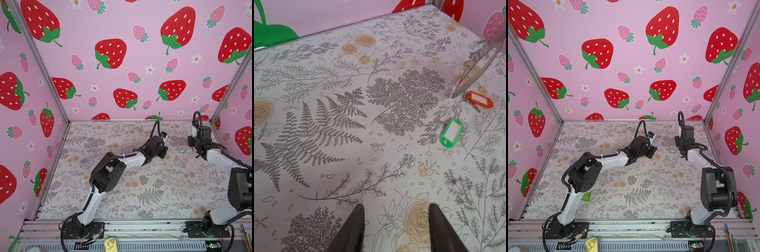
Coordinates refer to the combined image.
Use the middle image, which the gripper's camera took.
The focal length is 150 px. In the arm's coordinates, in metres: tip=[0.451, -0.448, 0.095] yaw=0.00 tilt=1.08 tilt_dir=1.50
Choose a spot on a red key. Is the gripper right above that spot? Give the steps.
Red key: at (479, 102)
Spot straight below the gripper: (386, 223)
Error right in the picture: about 0.153 m
Error up in the picture: about 0.163 m
Picture right, in the arm's axes = (cos(yaw), sin(yaw)) = (cos(0.00), sin(0.00)) = (1.000, 0.000)
Picture up, in the arm's axes = (-sin(yaw), cos(yaw)) = (0.000, 1.000)
Move = error right * picture right + error up * picture up = 0.153 * (1.000, 0.000) + 0.163 * (0.000, 1.000) = (0.153, 0.163) m
New position = tip + move = (0.451, -0.448) + (0.153, 0.163) = (0.604, -0.285) m
Length of the move = sqrt(0.153^2 + 0.163^2) = 0.224 m
Lined up (within 0.02 m)? 0.224 >= 0.02, so no
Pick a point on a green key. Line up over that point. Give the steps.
Green key: at (452, 133)
Spot straight below the gripper: (386, 223)
Error right in the picture: about 0.091 m
Error up in the picture: about 0.102 m
Picture right, in the arm's axes = (cos(yaw), sin(yaw)) = (cos(0.00), sin(0.00)) = (1.000, 0.000)
Picture up, in the arm's axes = (-sin(yaw), cos(yaw)) = (0.000, 1.000)
Move = error right * picture right + error up * picture up = 0.091 * (1.000, 0.000) + 0.102 * (0.000, 1.000) = (0.091, 0.102) m
New position = tip + move = (0.451, -0.448) + (0.091, 0.102) = (0.542, -0.346) m
Length of the move = sqrt(0.091^2 + 0.102^2) = 0.137 m
Lined up to begin with (within 0.02 m)? 0.137 >= 0.02, so no
